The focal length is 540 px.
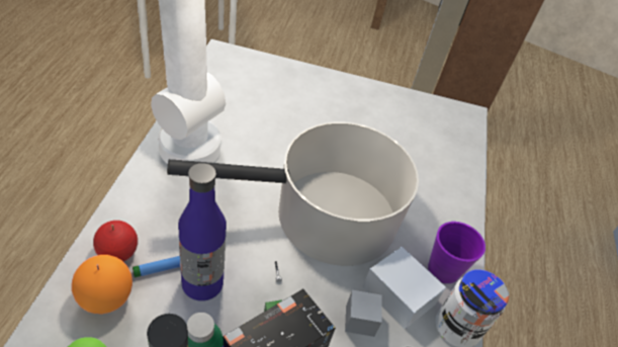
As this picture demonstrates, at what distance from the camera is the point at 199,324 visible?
59.3cm

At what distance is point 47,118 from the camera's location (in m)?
2.165

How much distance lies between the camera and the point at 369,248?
2.616ft

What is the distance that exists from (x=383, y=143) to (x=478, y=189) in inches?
8.70

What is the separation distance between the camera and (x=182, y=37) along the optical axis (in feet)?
2.446

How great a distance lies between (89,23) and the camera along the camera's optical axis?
2.655 m

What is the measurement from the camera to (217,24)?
280.2cm

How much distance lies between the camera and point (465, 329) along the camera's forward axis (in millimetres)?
718

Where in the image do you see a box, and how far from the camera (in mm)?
(404, 286), 753 mm

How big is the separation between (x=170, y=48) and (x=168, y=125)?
0.464 feet

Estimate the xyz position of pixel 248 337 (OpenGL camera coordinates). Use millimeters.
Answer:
(-72, -195, -638)

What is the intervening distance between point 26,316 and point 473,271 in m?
0.590

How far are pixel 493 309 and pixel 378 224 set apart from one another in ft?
0.584

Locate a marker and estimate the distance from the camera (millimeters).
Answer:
[156,266], 755 millimeters

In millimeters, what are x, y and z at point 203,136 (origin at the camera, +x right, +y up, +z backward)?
(-176, 63, -894)

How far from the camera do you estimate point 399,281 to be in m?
0.758
